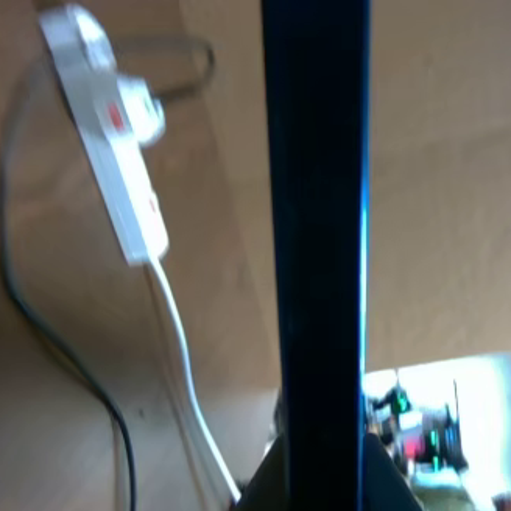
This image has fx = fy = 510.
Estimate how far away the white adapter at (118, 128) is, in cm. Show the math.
True span ~ 6.9 cm
Edges: (83, 142), (162, 112)
Apparent span = sqrt((162 - 83)**2 + (142 - 112)**2) = 85 px
Depth = focal length * true span / apparent span = 510 * 6.9 / 85 = 41.4 cm
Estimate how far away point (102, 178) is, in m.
0.428
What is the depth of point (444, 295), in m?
0.926
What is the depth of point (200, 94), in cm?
81.9
